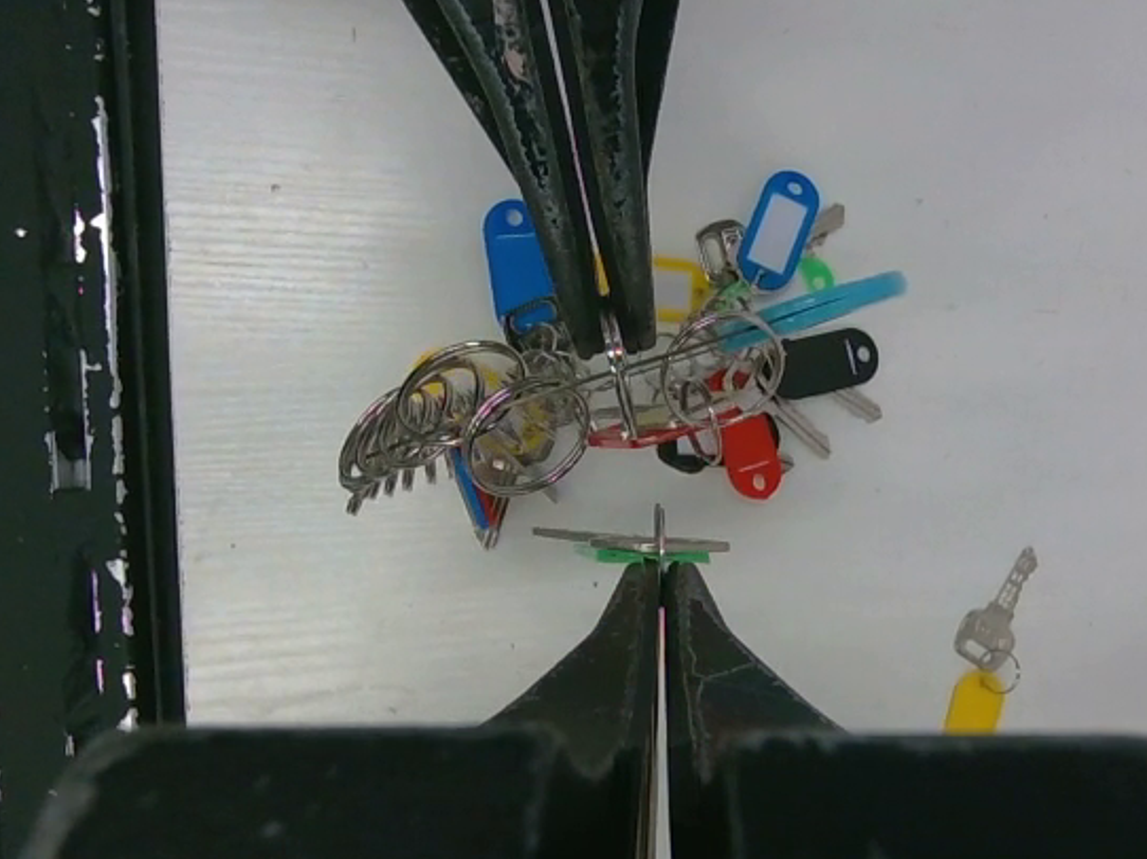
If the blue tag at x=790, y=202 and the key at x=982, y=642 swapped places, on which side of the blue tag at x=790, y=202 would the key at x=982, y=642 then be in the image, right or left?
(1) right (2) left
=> (2)
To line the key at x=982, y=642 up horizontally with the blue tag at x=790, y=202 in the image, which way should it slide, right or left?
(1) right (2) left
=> (2)
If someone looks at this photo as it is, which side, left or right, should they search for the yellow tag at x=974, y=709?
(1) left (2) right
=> (2)
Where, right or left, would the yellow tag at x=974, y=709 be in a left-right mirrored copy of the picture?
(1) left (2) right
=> (1)
